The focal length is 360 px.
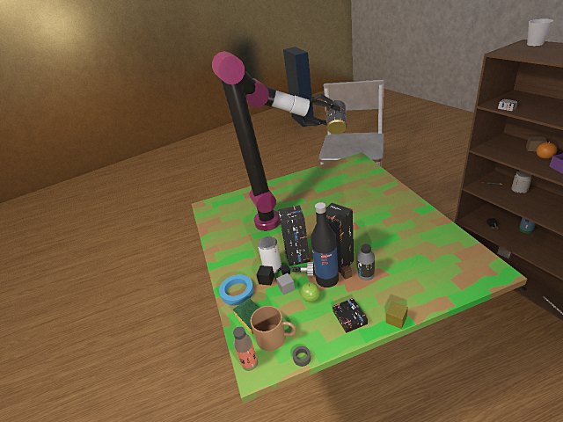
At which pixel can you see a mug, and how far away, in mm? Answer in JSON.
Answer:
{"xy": [268, 322], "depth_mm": 1069}

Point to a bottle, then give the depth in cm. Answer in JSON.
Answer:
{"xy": [244, 349], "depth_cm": 91.5}

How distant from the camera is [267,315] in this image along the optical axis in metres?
1.05

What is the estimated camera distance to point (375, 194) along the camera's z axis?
1.55 metres

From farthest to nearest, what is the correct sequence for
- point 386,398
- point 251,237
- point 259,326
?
point 386,398 > point 251,237 > point 259,326

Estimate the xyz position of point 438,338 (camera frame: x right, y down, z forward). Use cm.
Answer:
(78.3, 63.4, 179.4)

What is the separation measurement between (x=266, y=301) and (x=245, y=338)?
251 millimetres

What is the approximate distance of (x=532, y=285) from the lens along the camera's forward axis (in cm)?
195.5

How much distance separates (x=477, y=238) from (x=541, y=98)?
938 millimetres

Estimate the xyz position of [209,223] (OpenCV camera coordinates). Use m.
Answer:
(-0.308, 0.055, 1.545)

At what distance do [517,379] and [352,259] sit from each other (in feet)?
3.42

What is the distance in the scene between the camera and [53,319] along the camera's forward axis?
7.417ft

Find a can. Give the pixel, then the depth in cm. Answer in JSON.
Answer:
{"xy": [336, 118], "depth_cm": 130.0}

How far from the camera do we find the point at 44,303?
2.39 meters

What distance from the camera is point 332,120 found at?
1.30 meters

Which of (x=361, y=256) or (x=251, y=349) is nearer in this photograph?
(x=251, y=349)

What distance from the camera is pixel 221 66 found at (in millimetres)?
1067

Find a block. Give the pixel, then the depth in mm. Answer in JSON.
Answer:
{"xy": [265, 275], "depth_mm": 1186}

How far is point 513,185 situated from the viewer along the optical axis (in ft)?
6.16

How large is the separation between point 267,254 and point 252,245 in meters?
0.21
